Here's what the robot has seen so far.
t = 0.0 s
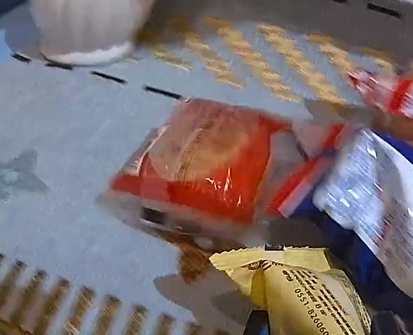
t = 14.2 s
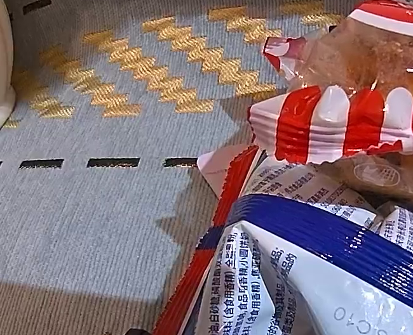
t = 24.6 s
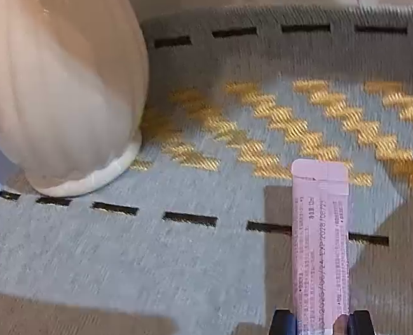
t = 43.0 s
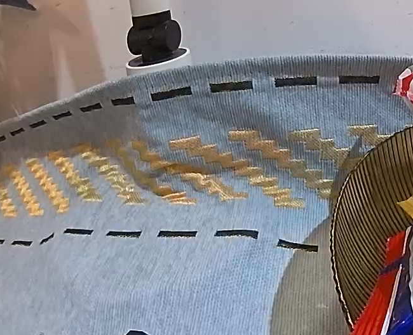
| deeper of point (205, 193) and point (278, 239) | point (205, 193) |
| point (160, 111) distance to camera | 10 in |
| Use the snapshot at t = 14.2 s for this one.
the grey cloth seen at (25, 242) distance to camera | 6 in |
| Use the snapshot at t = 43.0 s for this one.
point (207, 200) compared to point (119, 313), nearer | point (119, 313) |
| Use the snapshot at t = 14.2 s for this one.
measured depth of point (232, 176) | 5 in |
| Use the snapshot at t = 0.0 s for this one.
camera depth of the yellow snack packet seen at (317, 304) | 4 in |
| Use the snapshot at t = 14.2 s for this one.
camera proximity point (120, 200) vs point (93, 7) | point (120, 200) |
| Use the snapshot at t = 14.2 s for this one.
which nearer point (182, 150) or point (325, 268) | point (325, 268) |
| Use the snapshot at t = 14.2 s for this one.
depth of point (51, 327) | 5 in |
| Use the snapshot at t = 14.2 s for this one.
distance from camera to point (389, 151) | 3 in |
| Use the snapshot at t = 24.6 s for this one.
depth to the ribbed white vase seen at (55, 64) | 6 in |
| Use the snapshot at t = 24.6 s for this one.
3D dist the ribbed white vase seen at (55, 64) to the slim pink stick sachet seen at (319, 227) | 5 in |
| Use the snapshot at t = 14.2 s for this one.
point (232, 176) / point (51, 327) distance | 3 in |
